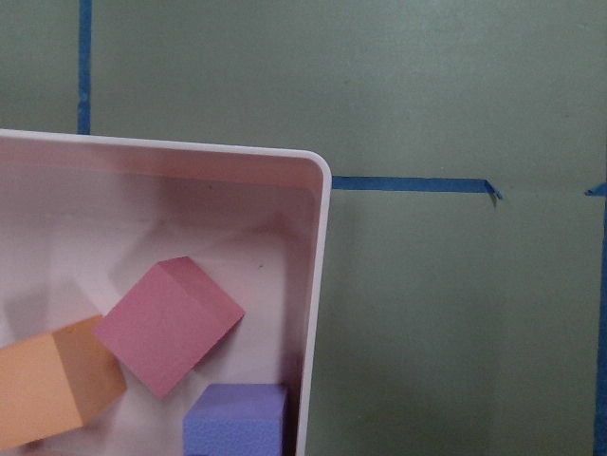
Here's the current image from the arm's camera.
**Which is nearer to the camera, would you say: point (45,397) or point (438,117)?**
point (45,397)

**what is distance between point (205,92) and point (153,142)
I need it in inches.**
4.6

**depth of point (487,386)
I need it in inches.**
12.7

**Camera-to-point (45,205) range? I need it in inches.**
13.5

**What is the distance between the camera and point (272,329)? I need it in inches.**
13.1

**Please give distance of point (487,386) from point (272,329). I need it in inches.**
6.5

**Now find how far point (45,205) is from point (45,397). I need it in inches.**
5.7

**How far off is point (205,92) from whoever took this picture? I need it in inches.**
13.2

